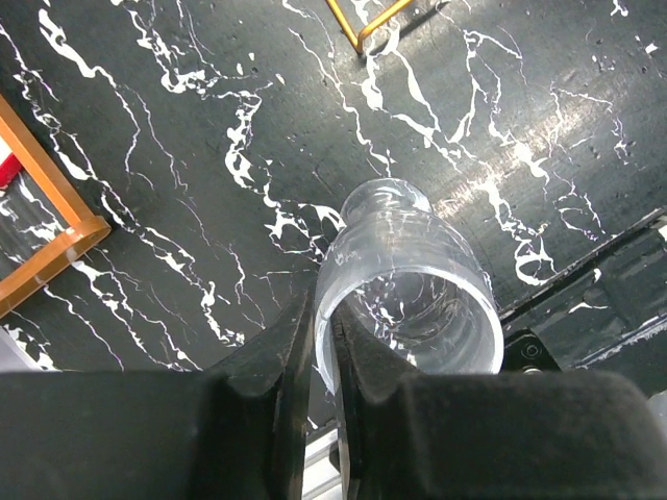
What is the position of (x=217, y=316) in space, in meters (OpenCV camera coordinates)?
(-0.086, 0.050, 0.324)

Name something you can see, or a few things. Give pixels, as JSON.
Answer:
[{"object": "wine glass", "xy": [412, 282]}]

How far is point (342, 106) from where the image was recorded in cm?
27.9

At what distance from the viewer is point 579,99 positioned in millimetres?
268

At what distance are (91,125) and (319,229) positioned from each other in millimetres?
182

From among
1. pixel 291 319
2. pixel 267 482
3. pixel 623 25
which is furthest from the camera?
pixel 623 25

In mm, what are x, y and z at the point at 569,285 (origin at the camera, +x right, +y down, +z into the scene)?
(182, 25, 302)

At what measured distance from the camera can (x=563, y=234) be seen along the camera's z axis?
29.0 cm

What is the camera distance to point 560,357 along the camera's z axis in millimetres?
316

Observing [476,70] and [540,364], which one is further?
[540,364]

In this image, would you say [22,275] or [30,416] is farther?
[22,275]

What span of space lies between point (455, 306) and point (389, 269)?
45 millimetres

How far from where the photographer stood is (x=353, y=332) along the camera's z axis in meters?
0.105

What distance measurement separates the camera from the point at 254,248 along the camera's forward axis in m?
0.308

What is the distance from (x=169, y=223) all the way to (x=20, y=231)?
0.397 ft

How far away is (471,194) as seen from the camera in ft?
0.943

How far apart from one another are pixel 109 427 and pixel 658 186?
353 mm

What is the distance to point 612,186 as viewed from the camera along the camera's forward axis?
0.280 m
